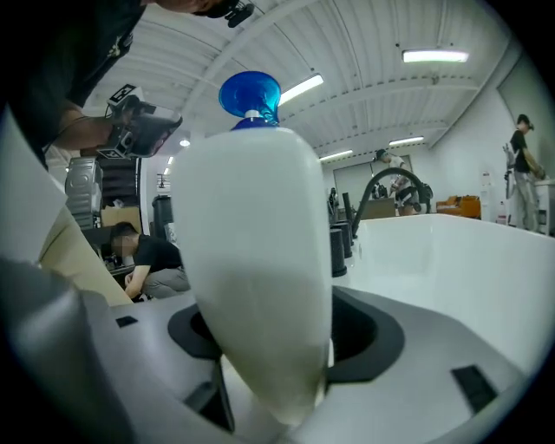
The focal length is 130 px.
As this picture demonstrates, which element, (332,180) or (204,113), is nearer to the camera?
(204,113)

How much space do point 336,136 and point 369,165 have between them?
2.38 m

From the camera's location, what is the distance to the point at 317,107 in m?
2.10

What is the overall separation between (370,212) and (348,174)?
4.59 m

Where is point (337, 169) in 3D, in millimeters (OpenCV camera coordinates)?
(2655, -2418, 5484)

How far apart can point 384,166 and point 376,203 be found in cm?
442.1

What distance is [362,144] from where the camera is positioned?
3764 millimetres

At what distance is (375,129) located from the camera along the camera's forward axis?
2841 millimetres

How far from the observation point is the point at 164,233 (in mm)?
1714

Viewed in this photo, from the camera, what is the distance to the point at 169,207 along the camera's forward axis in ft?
5.83

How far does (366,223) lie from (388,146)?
535.9 centimetres

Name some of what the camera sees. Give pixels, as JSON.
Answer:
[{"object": "blue cap", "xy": [250, 94]}, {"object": "white bottle", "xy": [255, 260]}]

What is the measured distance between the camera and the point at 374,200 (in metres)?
1.49

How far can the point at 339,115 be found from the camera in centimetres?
242.3

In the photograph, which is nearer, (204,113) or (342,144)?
(204,113)

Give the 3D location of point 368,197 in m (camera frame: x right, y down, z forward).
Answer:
(0.319, -0.090, 0.417)

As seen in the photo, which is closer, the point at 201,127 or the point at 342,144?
the point at 201,127

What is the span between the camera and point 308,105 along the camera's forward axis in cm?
212.5
